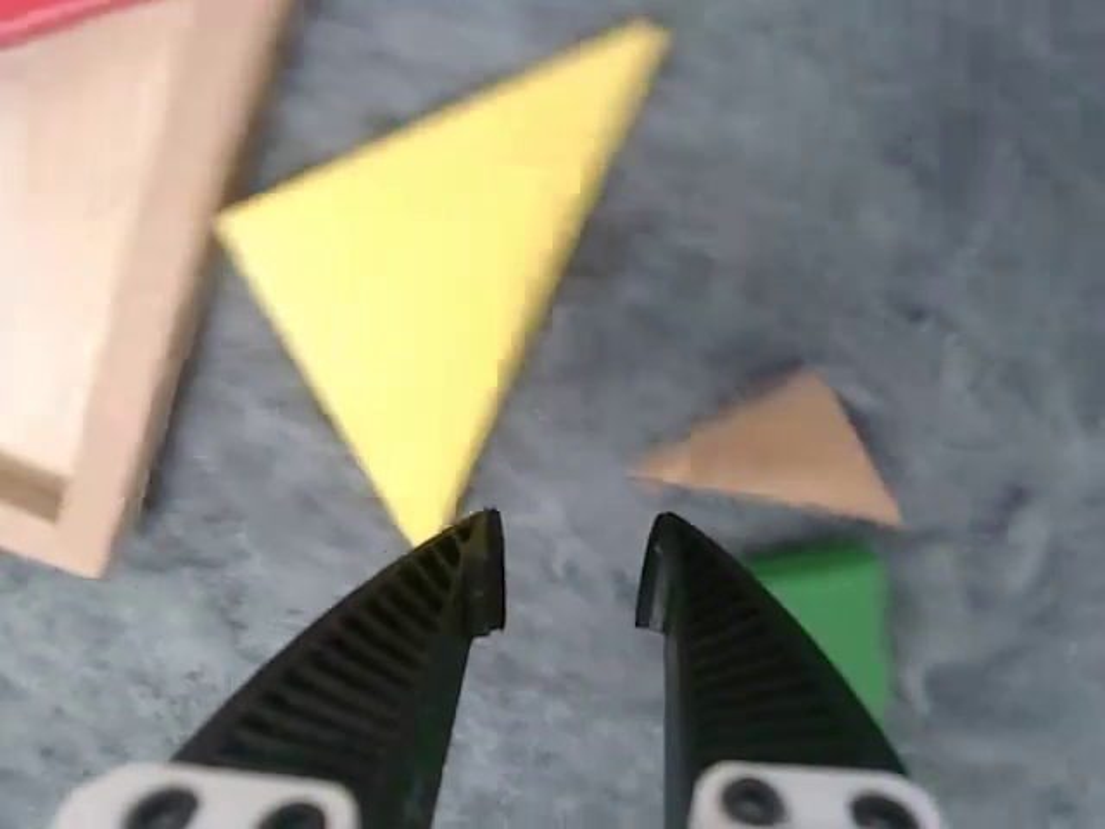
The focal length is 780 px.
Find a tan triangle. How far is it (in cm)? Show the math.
Pixel: (772, 453)
Opposite edges: (766, 502), (791, 371)
Span in pixels = sqrt((791 - 766)^2 + (502 - 371)^2) = 133 px
Actual span ≈ 2.4 cm
Depth = focal length * actual span / span in pixels = 780 * 2.4 / 133 = 14.1 cm
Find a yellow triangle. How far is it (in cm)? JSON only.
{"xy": [434, 294], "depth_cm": 13.0}
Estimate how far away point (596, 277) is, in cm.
13.1
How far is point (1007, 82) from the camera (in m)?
0.118
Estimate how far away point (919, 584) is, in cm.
15.4
